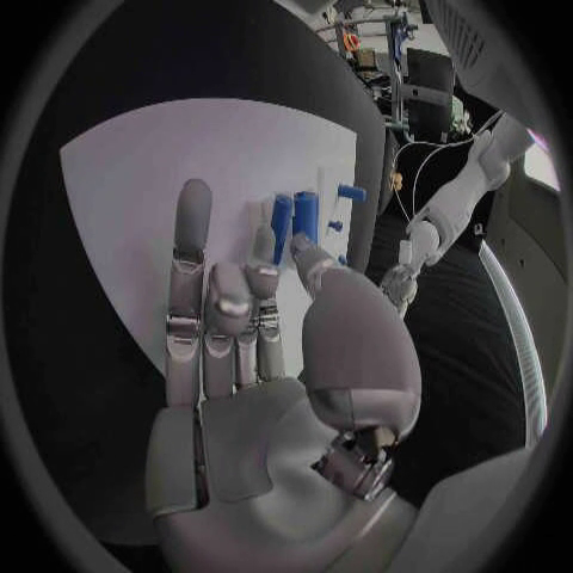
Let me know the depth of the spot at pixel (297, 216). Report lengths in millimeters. approximately 143 mm
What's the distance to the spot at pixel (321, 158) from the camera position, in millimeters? approximately 181 mm
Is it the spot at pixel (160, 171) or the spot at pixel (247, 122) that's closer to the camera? the spot at pixel (160, 171)
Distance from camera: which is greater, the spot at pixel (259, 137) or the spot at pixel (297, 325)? the spot at pixel (297, 325)
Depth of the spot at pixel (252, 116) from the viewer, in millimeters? approximately 100 mm
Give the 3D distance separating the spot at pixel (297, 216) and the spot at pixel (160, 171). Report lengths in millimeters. approximately 113 mm
